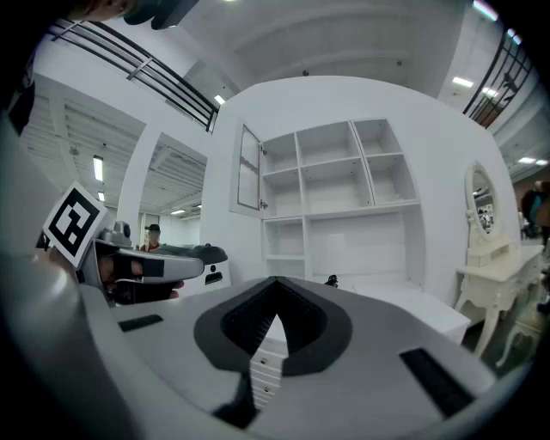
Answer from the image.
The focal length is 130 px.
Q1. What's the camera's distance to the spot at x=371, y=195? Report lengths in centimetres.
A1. approx. 61.8 centimetres

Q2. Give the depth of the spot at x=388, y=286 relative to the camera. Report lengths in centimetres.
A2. approx. 62.9 centimetres

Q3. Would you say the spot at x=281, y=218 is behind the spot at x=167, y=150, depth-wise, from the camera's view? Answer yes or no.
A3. no

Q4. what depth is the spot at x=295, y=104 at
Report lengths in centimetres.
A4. approx. 120.3 centimetres

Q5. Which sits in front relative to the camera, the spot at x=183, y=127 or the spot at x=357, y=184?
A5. the spot at x=357, y=184

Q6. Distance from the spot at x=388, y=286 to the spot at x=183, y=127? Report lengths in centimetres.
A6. approx. 273.8 centimetres

